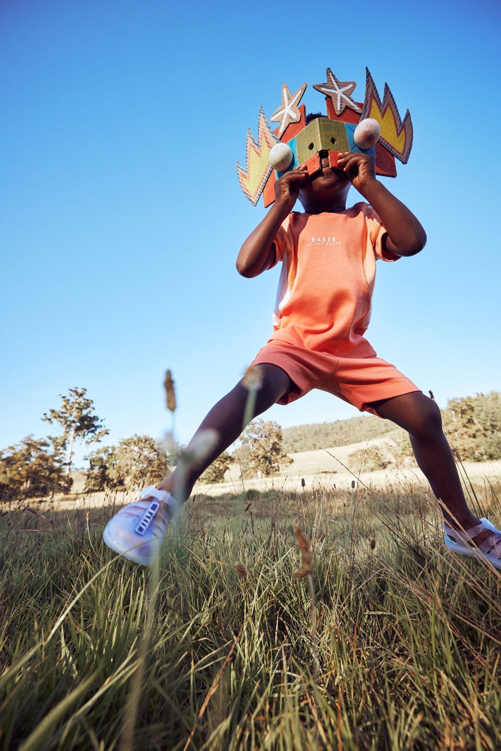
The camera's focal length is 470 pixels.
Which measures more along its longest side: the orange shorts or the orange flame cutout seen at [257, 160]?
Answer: orange shorts
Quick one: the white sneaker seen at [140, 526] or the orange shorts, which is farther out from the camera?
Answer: orange shorts
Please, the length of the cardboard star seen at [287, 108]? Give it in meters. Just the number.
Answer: 0.17
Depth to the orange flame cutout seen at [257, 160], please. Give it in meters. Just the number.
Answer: 1.45
